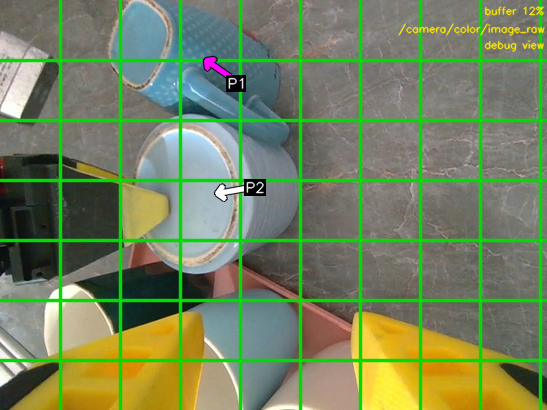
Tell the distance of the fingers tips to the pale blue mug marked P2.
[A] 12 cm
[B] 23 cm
[A] 12 cm
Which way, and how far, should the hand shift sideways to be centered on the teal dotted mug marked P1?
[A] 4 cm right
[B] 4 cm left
[B] 4 cm left
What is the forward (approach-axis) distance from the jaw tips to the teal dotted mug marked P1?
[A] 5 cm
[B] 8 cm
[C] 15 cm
[C] 15 cm
